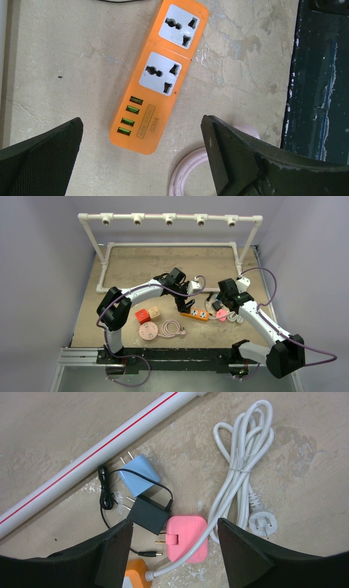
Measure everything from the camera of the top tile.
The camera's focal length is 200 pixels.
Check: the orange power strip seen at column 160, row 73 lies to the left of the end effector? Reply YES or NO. NO
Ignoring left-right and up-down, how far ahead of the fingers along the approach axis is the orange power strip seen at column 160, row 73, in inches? 2.2 inches
